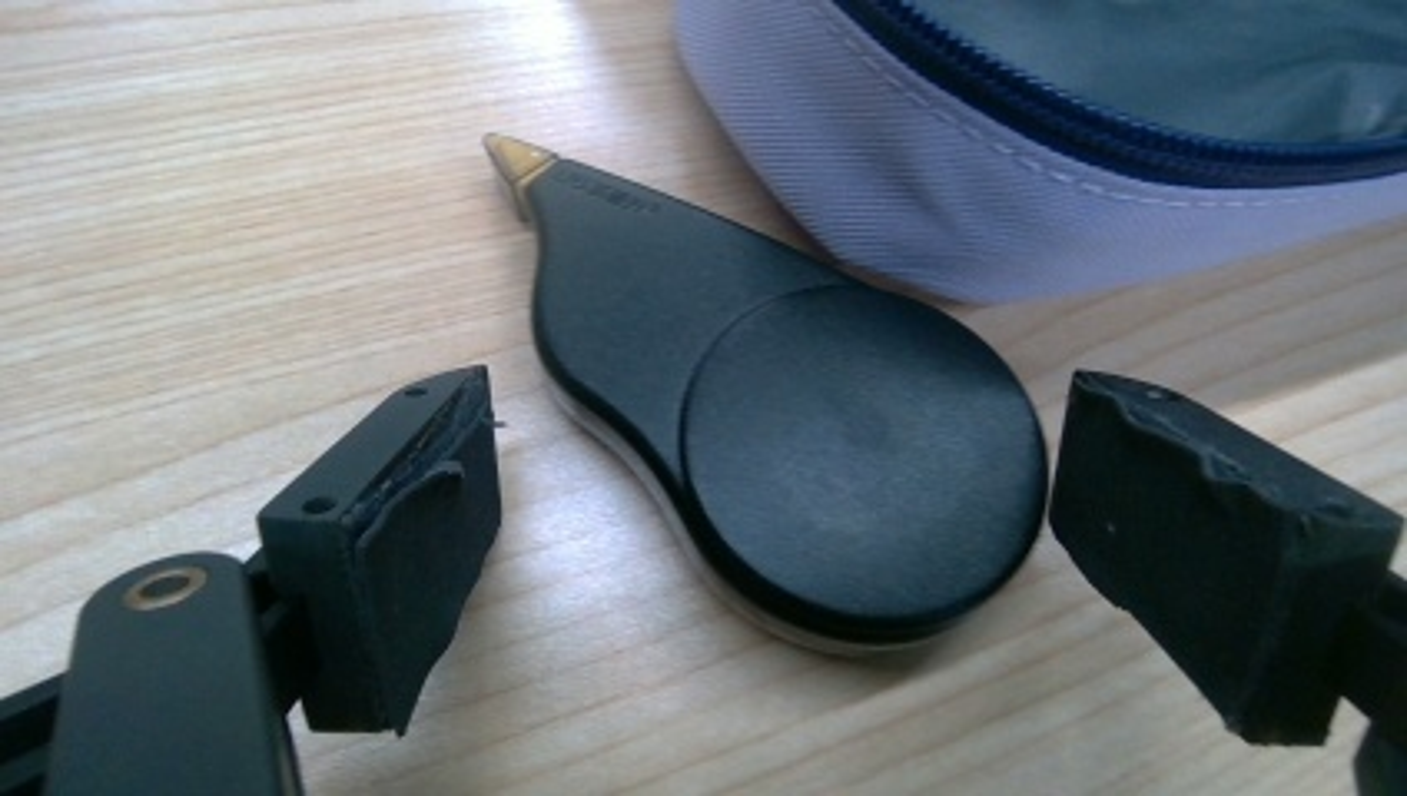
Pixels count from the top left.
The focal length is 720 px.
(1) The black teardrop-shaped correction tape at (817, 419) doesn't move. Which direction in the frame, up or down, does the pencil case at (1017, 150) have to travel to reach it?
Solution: Down
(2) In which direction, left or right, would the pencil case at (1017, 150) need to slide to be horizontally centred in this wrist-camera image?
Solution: Left
